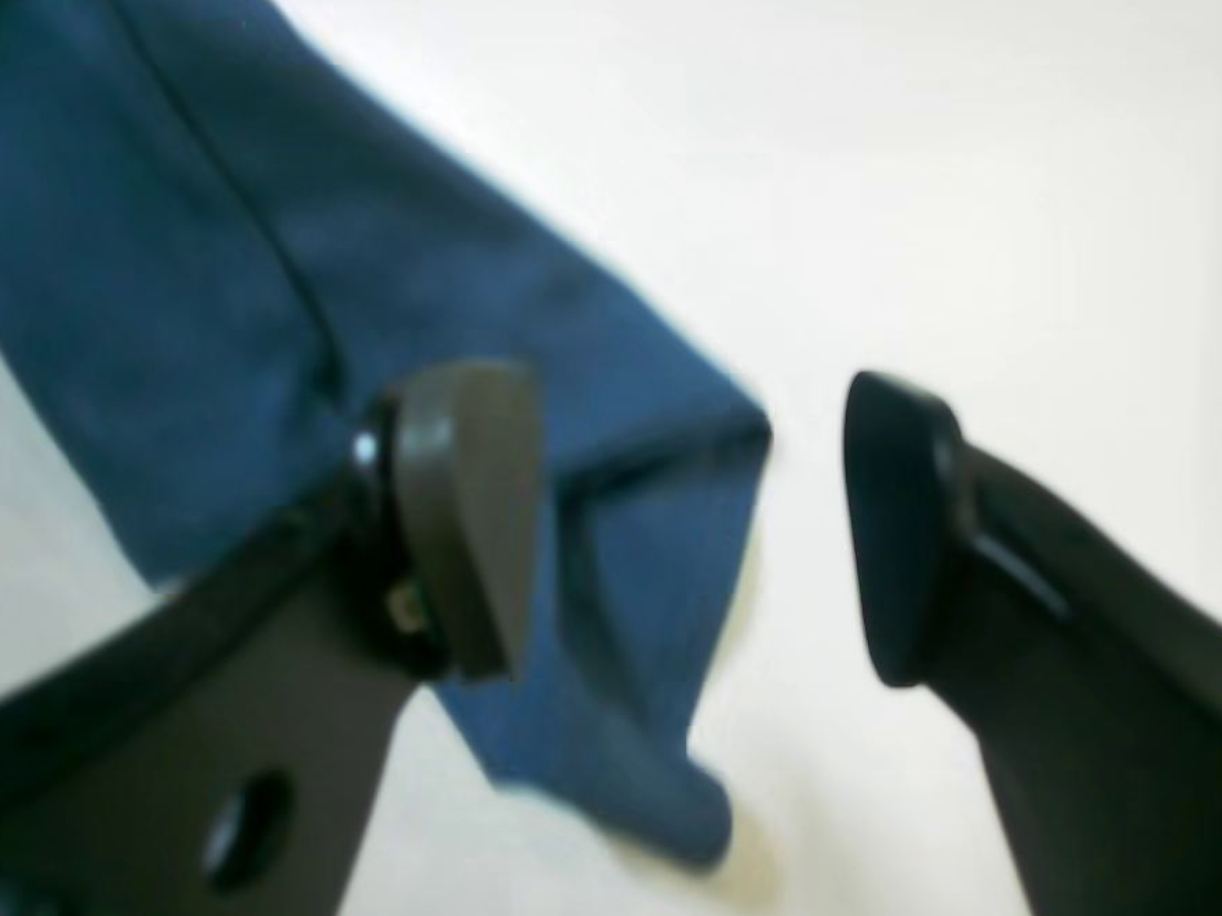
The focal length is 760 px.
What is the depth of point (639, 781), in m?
0.22
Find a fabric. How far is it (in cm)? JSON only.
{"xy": [229, 254], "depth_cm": 21.4}
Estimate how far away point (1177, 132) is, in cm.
25.0
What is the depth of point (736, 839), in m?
0.23
